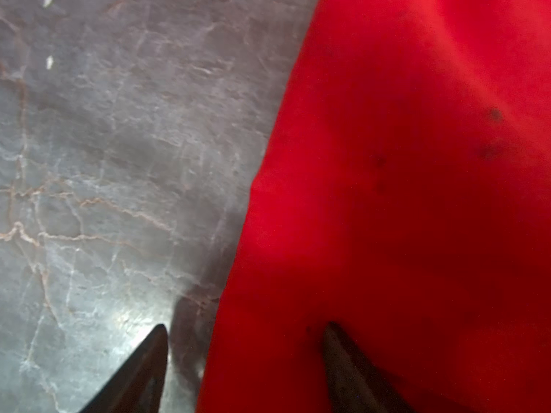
1. depth from camera for the spot at pixel x=26, y=255
9.4 cm
2. The spot at pixel x=47, y=242 — depth?
9.5 cm
3. Can you tell how far the spot at pixel x=11, y=397 is from the camera?
9.1 cm
4. Determine the distance from the spot at pixel x=16, y=405 to the spot at pixel x=177, y=33.
16.6 cm
5. Looking at this photo, what's the depth of the spot at pixel x=192, y=379?
9.9 cm
